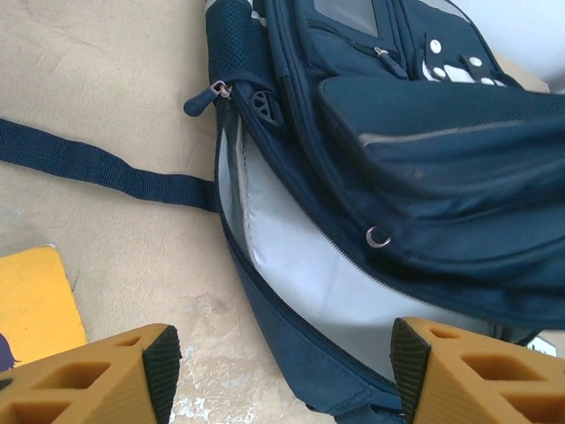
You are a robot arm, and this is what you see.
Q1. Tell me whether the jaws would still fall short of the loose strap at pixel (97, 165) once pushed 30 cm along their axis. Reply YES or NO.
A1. NO

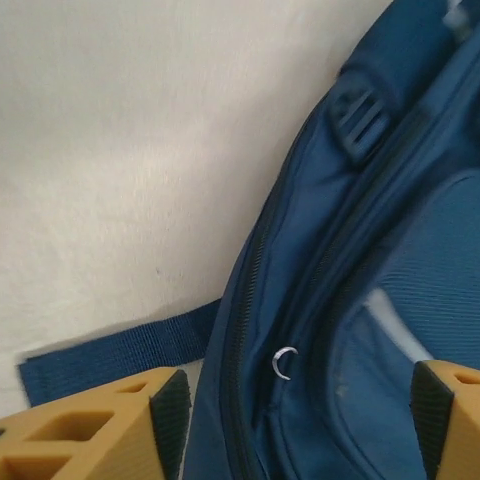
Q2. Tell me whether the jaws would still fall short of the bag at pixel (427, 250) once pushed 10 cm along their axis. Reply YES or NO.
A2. NO

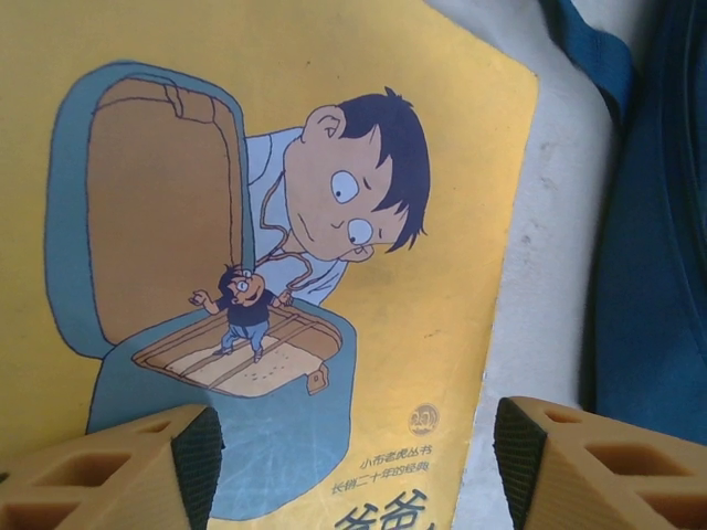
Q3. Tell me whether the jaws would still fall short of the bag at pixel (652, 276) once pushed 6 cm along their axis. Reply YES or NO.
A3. YES

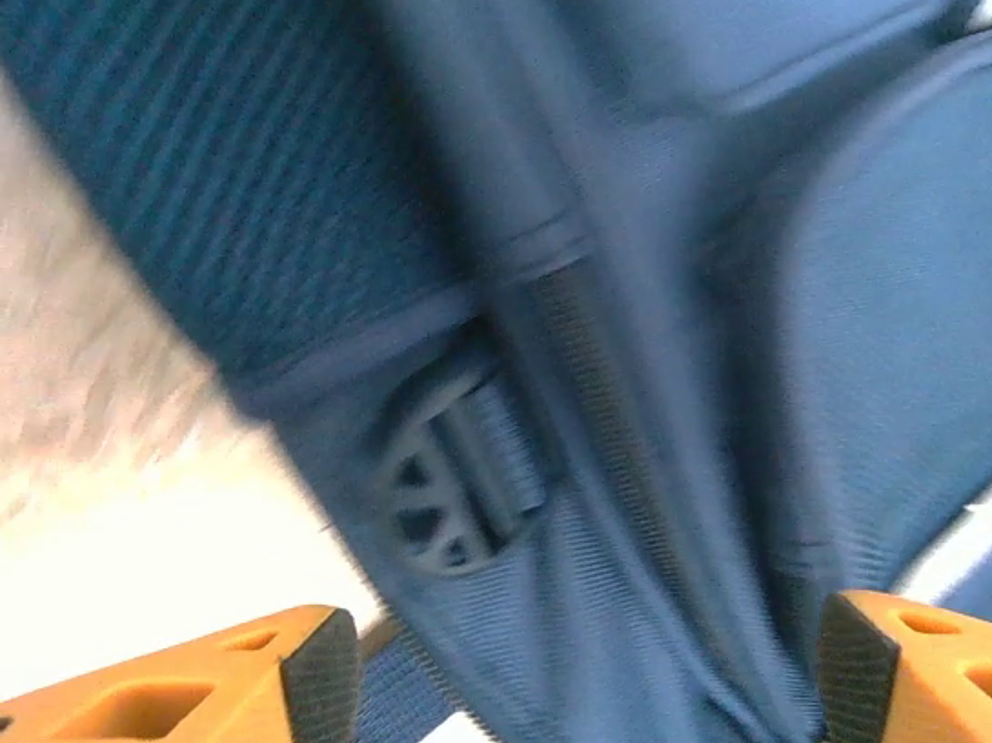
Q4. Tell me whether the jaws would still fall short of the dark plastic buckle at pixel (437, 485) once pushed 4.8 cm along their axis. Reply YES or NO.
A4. NO

